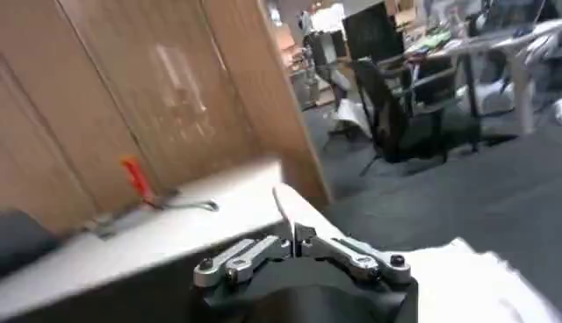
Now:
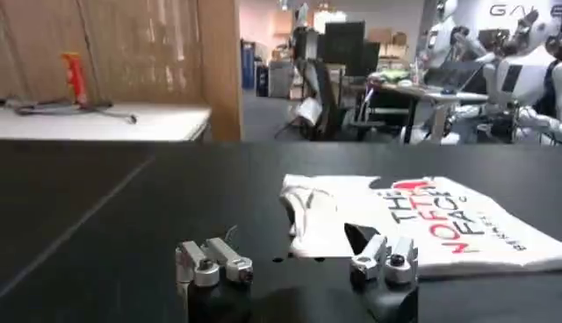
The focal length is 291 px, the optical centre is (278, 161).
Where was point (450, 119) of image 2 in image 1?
[526, 63]
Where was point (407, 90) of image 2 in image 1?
[463, 51]
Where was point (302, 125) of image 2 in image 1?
[345, 128]
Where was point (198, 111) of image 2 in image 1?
[270, 168]
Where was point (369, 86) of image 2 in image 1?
[411, 63]
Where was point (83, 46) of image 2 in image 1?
[131, 142]
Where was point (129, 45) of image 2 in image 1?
[173, 126]
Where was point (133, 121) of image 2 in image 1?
[214, 207]
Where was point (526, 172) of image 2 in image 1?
out of view
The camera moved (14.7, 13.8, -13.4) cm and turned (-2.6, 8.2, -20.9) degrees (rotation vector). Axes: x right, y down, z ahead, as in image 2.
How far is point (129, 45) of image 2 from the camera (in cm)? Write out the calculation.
Same point in image 1: (173, 126)
Lens distortion: small
Without the rotation = (173, 126) rotated by (2.6, -8.2, 20.9) degrees = (147, 65)
Shift in y = 65 − 45 = 20 px
Pixels from centre = 65 − 161 = -96 px
Depth = (focal length × move down − pixels from centre × move ahead) ÷ shift = (291 × 13.8 − (-96) × (-13.4)) ÷ 20 = (4015.8 − 1286.4) ÷ 20 = 2729.4 ÷ 20 = 136.5 cm
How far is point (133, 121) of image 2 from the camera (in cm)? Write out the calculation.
Same point in image 1: (214, 207)
Lens distortion: small
Without the rotation = (214, 207) rotated by (2.6, -8.2, 20.9) degrees = (159, 161)
Shift in y = 161 − 121 = 40 px
Pixels from centre = 161 − 161 = 0 px
Depth = (focal length × move down − pixels from centre × move ahead) ÷ shift = (291 × 13.8 − 0 × (-13.4)) ÷ 40 = (4015.8 − 0) ÷ 40 = 4015.8 ÷ 40 = 100.4 cm
